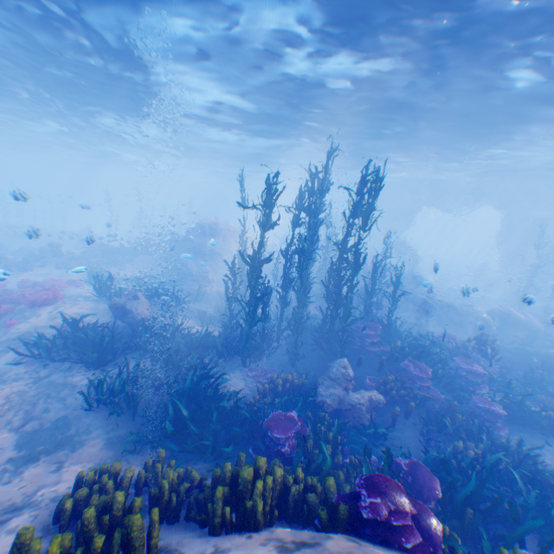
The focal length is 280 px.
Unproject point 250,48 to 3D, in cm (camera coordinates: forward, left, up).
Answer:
(1154, 110, 950)

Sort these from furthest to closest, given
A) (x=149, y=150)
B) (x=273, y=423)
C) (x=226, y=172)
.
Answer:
(x=226, y=172)
(x=149, y=150)
(x=273, y=423)

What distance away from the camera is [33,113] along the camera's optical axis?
957 inches

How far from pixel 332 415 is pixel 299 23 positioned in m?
13.2

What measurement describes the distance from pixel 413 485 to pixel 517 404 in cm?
629

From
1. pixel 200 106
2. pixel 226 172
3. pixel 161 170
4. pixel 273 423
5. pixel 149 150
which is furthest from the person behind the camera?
pixel 161 170

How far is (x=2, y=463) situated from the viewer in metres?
5.93

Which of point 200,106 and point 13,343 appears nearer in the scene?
point 13,343

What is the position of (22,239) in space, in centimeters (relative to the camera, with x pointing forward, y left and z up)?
(3122, 2873, 424)

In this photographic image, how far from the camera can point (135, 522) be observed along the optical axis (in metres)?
3.31

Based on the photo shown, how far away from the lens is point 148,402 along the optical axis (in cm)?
788

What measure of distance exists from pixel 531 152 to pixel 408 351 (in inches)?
790

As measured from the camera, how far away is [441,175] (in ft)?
98.8

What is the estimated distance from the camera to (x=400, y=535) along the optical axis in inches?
150

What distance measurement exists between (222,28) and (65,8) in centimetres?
584

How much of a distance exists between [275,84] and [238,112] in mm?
5273

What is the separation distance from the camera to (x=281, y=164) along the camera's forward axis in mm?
34094

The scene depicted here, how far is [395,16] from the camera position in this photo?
898cm

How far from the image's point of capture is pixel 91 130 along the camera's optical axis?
90.9 feet

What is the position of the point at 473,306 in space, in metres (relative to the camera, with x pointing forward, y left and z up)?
(18.03, -12.76, -1.94)

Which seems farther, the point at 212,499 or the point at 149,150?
the point at 149,150

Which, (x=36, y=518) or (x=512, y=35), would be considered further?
(x=512, y=35)

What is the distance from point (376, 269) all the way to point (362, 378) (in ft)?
15.3
